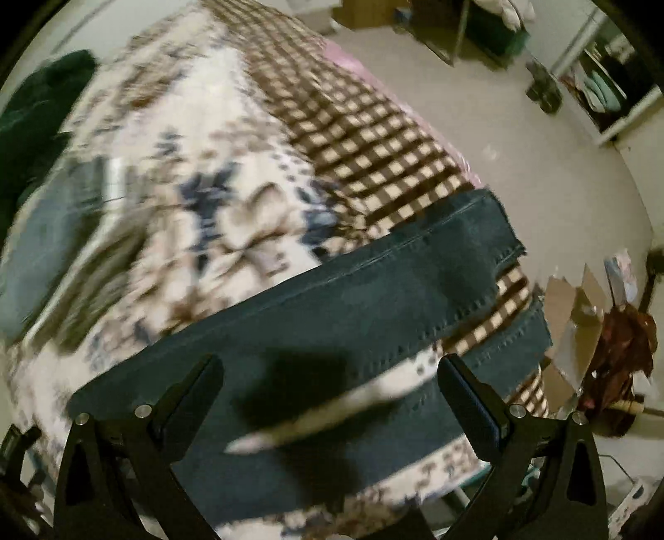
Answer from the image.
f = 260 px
Estimate the camera's range to the brown checked blanket @ (374,137). Measure in mm. Leave out the unit.
=> 360
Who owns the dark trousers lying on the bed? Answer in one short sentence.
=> The photo can't show who owns the trousers.
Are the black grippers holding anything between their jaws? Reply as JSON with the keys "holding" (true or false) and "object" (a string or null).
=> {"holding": false, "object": null}
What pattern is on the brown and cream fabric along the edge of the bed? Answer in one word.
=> Checked
